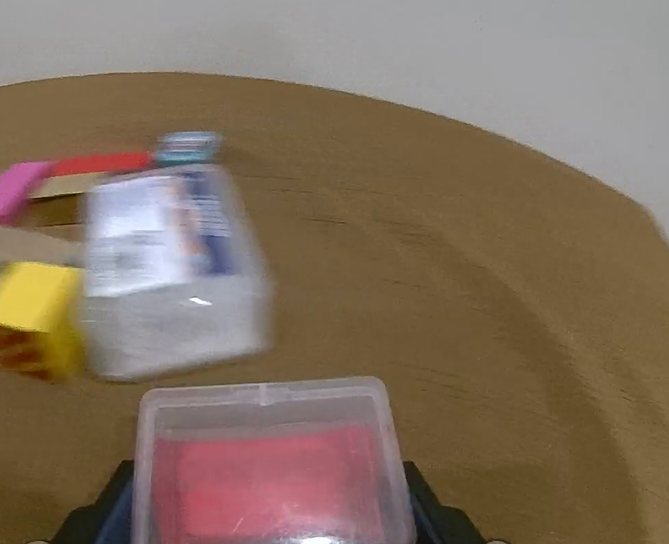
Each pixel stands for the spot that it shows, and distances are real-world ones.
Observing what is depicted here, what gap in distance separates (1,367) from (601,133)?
1.609 feet

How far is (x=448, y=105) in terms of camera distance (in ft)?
1.207

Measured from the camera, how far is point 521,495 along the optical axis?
106 millimetres

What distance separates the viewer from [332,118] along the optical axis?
294 mm

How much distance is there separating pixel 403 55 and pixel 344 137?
149 millimetres

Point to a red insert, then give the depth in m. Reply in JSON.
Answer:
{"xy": [269, 475], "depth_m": 0.083}

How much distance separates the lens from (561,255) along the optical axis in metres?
0.210

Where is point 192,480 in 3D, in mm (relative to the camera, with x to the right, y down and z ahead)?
(-30, 45, 80)

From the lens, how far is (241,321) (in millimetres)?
124

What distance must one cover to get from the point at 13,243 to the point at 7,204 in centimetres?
3.9

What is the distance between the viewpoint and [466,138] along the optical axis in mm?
321

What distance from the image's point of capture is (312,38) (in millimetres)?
349

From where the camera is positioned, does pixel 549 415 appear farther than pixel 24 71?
No

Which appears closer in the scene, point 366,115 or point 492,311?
point 492,311

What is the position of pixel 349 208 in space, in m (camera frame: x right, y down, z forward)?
(0.007, -0.030, 0.199)

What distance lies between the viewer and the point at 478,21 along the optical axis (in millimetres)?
316

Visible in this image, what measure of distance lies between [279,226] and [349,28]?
0.264 metres

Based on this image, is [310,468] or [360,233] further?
[360,233]
